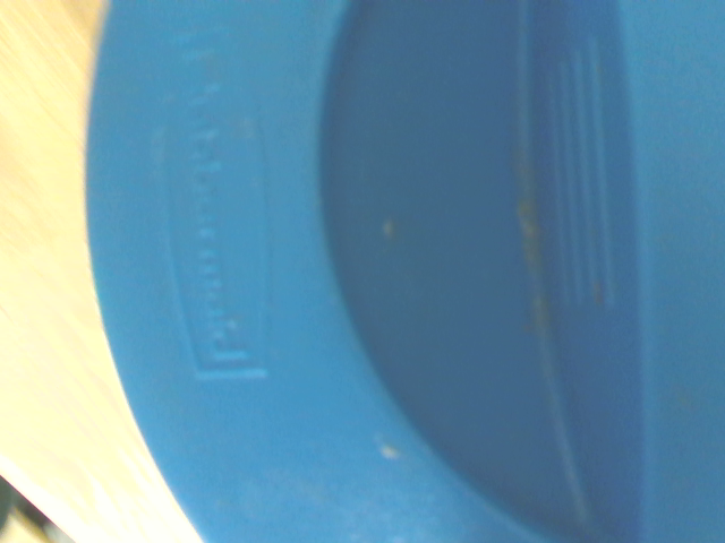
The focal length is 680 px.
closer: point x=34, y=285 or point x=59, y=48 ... point x=59, y=48
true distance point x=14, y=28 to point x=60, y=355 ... 20.6 cm
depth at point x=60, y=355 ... 44.6 cm
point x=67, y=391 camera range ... 46.1 cm
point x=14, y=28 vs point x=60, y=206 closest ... point x=14, y=28
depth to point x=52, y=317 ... 43.0 cm
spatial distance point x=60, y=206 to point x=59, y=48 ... 9.0 cm
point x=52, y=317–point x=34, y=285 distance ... 2.5 cm
